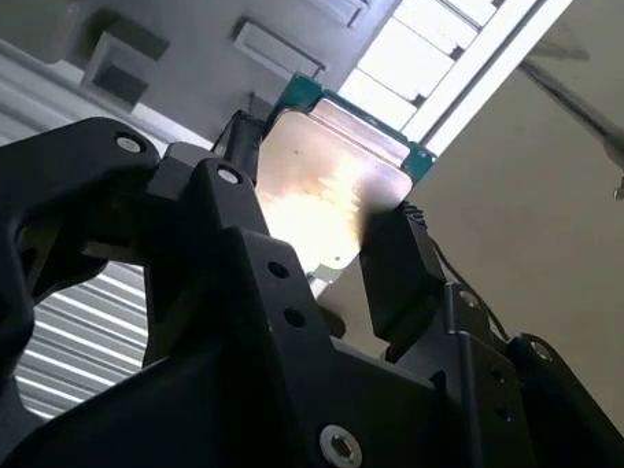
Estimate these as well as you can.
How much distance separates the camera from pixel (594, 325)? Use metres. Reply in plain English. Measured from the camera, pixel (594, 325) is 1.638 m away.
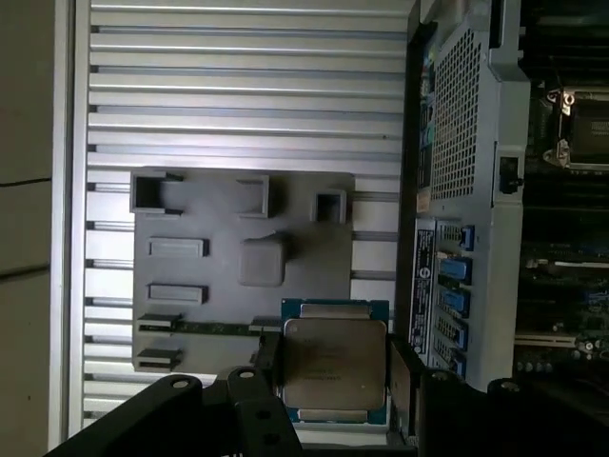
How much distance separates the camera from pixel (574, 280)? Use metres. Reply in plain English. Measured from the camera, pixel (574, 280) is 0.352 m away.
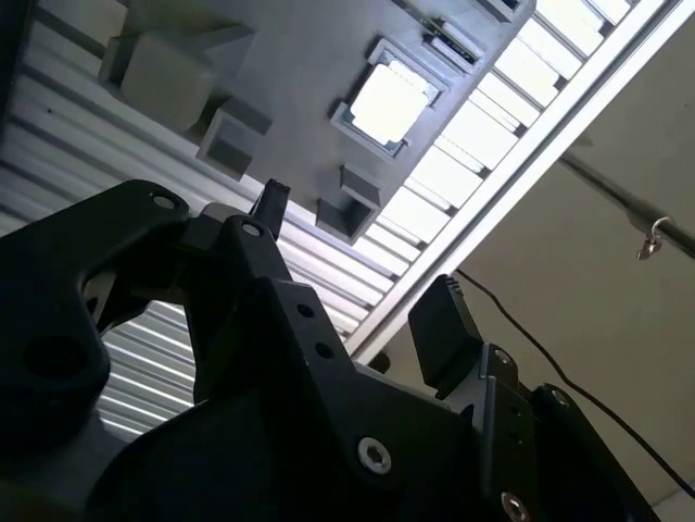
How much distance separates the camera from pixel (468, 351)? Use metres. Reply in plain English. Measured from the camera, pixel (468, 351) is 0.120 m away.
